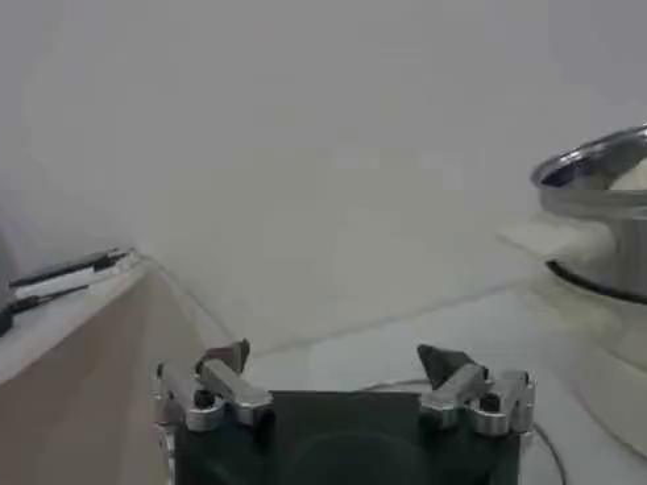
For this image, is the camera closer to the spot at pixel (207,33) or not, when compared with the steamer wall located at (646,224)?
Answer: no
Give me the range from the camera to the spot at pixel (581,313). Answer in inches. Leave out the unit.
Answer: 12.6
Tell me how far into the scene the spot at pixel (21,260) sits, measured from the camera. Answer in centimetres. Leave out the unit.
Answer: 71.4
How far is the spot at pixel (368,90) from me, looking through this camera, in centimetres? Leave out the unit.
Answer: 61.8
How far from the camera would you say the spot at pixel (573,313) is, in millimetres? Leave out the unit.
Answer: 323
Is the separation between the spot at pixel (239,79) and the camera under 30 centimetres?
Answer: no
